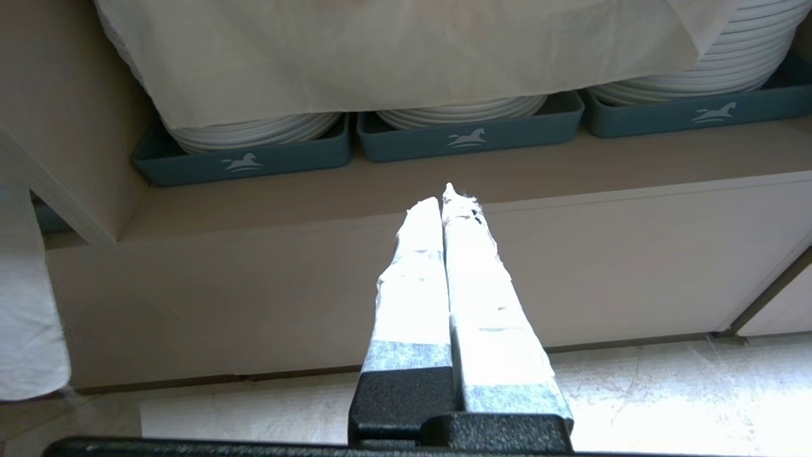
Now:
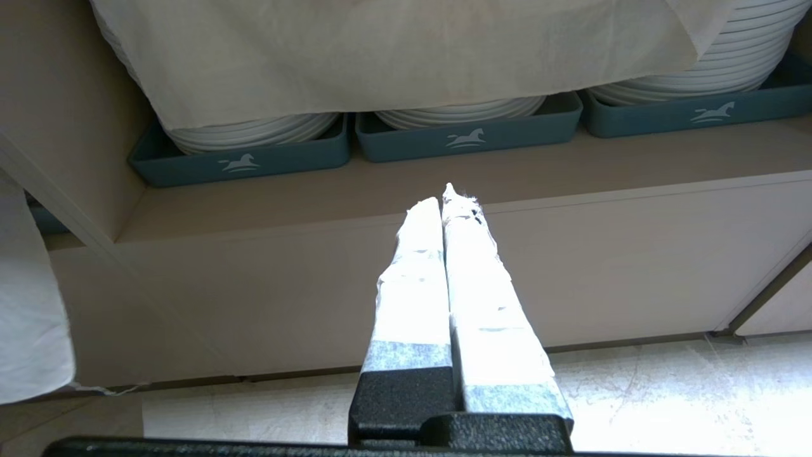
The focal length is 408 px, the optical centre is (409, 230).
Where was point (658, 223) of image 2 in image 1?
[659, 223]
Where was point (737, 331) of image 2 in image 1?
[739, 332]
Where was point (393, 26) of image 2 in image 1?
[395, 26]
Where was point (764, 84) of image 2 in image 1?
[766, 84]
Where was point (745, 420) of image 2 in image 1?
[746, 421]
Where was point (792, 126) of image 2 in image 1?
[793, 126]
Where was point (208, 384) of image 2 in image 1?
[209, 383]
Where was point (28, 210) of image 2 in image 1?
[32, 208]
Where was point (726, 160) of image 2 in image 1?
[727, 160]
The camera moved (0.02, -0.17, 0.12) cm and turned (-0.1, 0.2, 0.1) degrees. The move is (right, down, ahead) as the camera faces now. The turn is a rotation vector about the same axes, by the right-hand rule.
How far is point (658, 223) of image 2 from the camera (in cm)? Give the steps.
Same point in image 1: (659, 223)
Lens distortion: small
Corrected for the turn = (659, 223) rotated by (0.1, -0.2, -0.1) degrees = (657, 222)
Shift in x = 657 - 658 = -1 px, too small to triangulate
Estimated depth ≈ 45.6 cm
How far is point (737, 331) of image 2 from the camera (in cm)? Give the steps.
Same point in image 1: (739, 332)
Lens distortion: small
Corrected for the turn = (739, 332) rotated by (0.1, -0.2, -0.1) degrees = (737, 330)
Shift in y = 330 - 331 = -1 px, too small to triangulate
Estimated depth ≈ 65.5 cm
